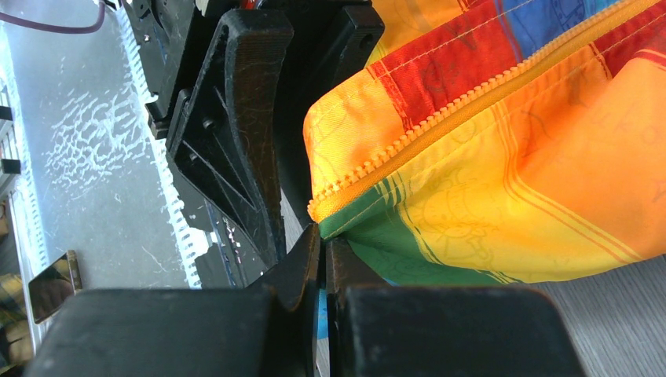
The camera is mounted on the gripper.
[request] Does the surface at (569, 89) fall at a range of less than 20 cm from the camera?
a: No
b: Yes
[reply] b
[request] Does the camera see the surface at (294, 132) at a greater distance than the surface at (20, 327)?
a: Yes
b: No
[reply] b
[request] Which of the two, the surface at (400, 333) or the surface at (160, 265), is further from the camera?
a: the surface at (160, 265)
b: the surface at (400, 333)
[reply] a
